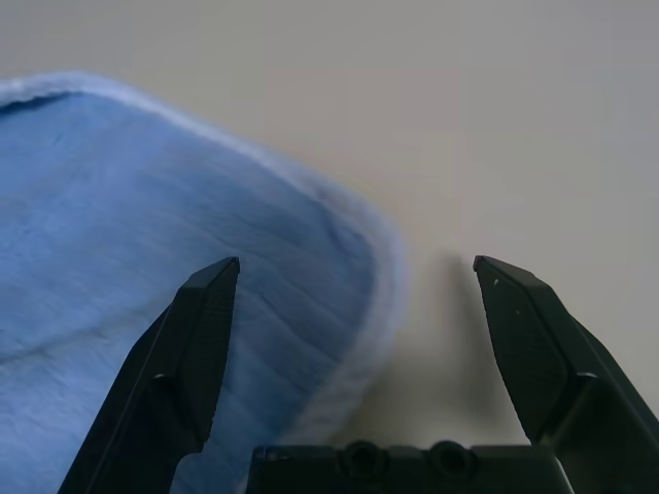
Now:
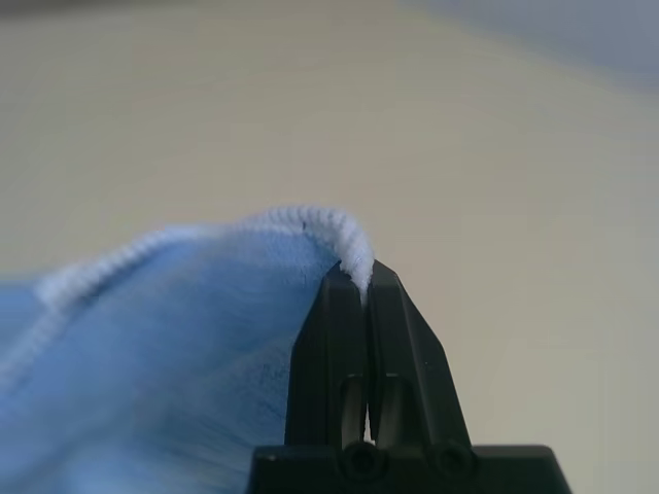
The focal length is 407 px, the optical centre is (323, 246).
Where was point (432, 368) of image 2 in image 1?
on the gripper
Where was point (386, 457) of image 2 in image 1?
on the gripper
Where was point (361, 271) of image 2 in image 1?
moved
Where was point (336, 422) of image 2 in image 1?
on the gripper
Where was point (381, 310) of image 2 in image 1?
on the gripper
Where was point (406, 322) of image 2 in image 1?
on the gripper
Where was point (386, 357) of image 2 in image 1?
on the gripper
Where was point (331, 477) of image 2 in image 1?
on the gripper
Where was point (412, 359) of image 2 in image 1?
on the gripper
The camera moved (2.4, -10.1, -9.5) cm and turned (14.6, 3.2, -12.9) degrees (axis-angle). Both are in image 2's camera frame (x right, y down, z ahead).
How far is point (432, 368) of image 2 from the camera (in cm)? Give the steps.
In image 1: it moves with the camera, so can't triangulate
Estimated depth ≈ 8.4 cm
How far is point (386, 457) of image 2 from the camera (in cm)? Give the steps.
In image 1: it moves with the camera, so can't triangulate
Estimated depth ≈ 6.3 cm
